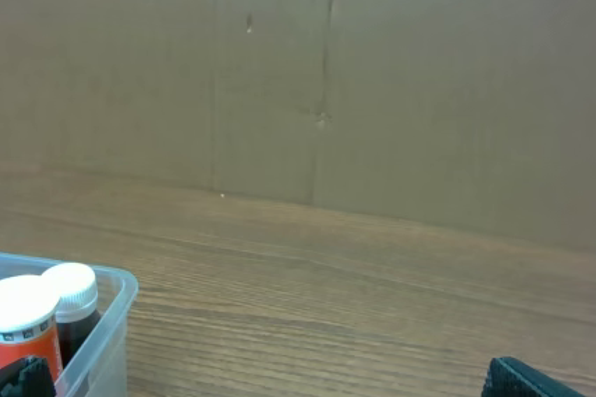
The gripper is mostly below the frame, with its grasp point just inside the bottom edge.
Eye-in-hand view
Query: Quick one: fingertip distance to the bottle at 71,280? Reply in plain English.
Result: The bottle at 71,280 lies roughly 0.191 metres from the fingertips.
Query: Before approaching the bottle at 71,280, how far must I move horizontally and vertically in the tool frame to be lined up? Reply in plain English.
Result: In the tool frame, pointing the fingers straight at the bottle at 71,280 calls for a shift of 0.107 metres to the left and 0.067 metres down.
